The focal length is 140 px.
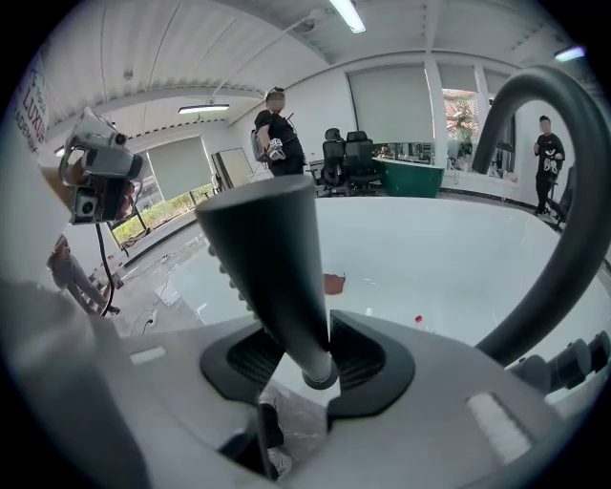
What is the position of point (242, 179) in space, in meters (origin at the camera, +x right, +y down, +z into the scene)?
(-2.217, -2.004, 4.169)

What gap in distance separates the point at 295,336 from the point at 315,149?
372.0 centimetres

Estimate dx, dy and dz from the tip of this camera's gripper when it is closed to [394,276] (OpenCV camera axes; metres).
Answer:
(0.449, 0.134, 0.574)

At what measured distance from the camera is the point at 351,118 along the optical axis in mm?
2334

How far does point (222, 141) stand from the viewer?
3.73 metres

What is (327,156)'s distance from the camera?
196.7 centimetres

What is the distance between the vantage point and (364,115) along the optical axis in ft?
7.36

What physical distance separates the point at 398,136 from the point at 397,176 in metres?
1.11

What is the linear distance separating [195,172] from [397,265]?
536.8cm

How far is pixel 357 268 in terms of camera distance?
776 millimetres

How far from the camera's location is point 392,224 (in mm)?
636

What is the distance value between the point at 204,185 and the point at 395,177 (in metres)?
5.09

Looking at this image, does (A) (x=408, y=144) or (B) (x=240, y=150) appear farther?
(B) (x=240, y=150)

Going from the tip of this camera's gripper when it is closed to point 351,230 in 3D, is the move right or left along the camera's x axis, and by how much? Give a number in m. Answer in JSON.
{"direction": "right", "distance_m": 0.223}

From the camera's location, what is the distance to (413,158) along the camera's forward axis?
7.655ft

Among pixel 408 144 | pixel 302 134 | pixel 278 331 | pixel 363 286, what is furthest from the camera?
pixel 302 134

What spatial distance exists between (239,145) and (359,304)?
558.4 centimetres

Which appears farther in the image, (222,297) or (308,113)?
(308,113)

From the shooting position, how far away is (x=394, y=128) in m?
2.13

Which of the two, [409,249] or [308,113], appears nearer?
[409,249]

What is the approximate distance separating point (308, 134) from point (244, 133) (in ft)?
7.60

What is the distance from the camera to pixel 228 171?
3815 mm

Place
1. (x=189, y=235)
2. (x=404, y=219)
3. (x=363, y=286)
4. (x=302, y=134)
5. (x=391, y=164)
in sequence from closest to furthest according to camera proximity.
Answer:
1. (x=404, y=219)
2. (x=363, y=286)
3. (x=391, y=164)
4. (x=302, y=134)
5. (x=189, y=235)

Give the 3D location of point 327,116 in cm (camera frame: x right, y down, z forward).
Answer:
(36.9, -267.2, 248.1)

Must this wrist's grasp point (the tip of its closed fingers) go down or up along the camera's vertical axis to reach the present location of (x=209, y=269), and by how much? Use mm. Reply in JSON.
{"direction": "down", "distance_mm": 168}

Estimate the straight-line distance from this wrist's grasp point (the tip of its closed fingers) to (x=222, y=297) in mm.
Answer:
924

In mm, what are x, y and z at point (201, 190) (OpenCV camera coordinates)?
(-3424, -1592, 3750)
